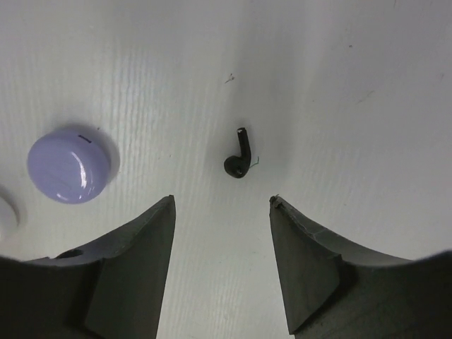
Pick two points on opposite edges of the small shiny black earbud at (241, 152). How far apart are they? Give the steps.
True span ≈ 2.6 cm
Edges: (232, 175), (248, 138)
Span in pixels = √((248 - 232)² + (175 - 138)²) = 40 px
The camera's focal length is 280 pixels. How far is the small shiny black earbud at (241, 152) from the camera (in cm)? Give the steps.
Depth = focal length × true span / span in pixels = 280 × 2.6 / 40 = 18.2 cm
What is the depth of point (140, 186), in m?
0.194
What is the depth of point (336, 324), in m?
0.069
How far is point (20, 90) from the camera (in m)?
0.169
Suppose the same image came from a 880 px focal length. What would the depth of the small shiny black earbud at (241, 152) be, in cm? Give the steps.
Depth = focal length × true span / span in pixels = 880 × 2.6 / 40 = 57.2 cm
